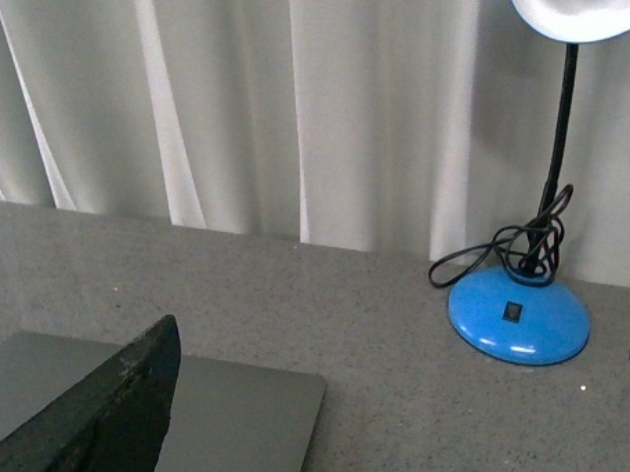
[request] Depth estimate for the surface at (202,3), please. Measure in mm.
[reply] The camera is 554 mm from the surface at (202,3).
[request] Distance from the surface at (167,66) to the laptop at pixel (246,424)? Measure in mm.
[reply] That's roughly 369 mm.
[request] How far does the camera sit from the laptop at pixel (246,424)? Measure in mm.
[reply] Maybe 445 mm.
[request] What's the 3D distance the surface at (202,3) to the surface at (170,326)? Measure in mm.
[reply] Roughly 528 mm.
